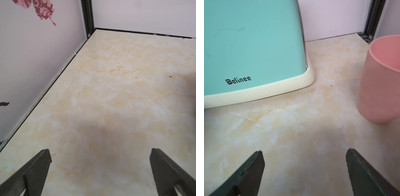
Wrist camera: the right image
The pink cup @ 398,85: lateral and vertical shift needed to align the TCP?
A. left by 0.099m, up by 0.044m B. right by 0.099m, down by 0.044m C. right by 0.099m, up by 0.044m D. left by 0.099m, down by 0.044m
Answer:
C
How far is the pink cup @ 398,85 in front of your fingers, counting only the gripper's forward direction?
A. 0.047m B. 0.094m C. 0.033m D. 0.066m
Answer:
A
